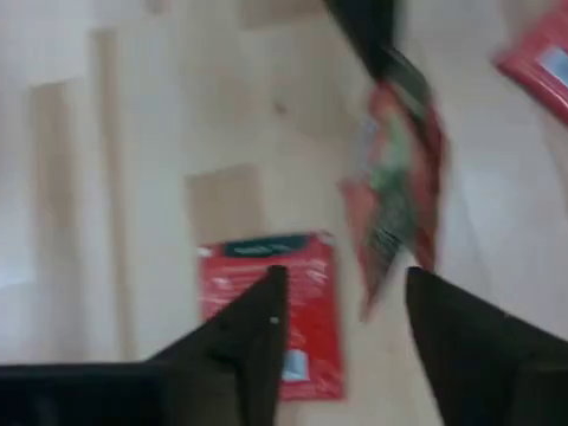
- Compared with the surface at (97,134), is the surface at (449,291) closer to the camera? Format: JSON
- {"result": true}
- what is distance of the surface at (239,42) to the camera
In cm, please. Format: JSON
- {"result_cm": 21.2}
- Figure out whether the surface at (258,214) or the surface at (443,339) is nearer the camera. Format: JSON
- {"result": "surface at (443,339)"}
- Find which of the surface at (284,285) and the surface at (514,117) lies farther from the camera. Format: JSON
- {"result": "surface at (514,117)"}
